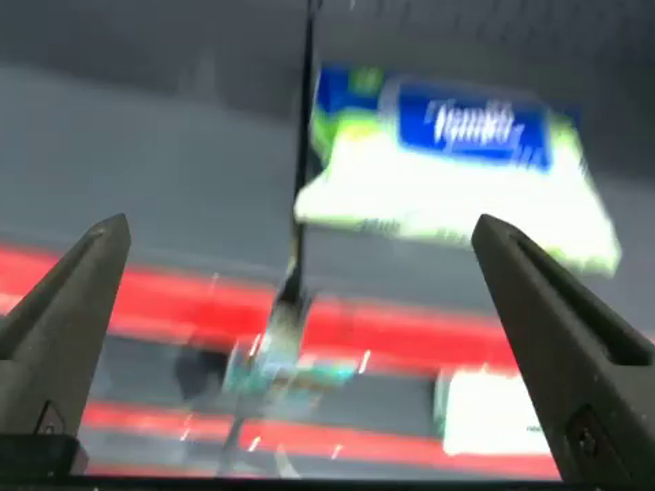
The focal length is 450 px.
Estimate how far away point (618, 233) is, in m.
0.314
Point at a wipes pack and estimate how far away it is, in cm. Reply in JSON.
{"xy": [457, 162], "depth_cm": 26.3}
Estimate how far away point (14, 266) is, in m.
0.251
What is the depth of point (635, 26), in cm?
39.9
